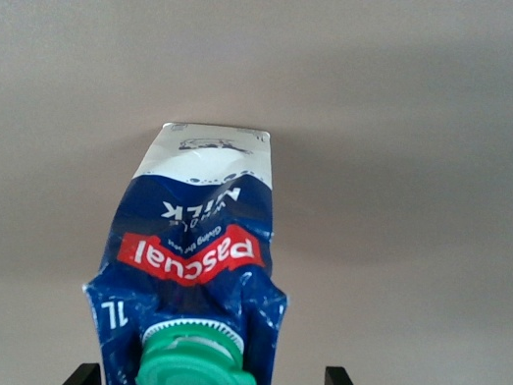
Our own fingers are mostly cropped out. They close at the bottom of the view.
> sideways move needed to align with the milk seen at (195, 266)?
0.2 in to the left
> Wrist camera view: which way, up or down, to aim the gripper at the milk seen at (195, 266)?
Up
